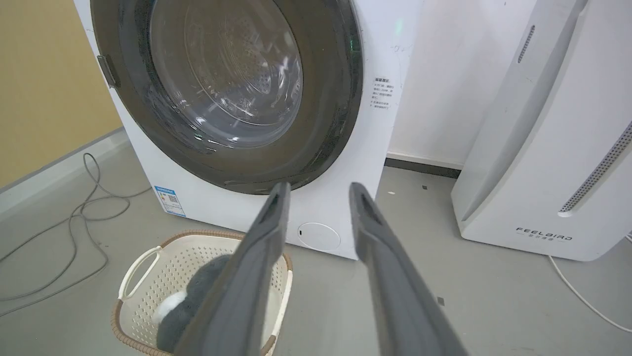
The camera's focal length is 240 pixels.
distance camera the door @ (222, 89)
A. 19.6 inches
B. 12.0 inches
A
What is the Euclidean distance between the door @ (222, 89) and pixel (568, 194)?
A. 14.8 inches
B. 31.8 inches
B
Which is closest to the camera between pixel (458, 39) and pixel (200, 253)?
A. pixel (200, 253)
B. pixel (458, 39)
A
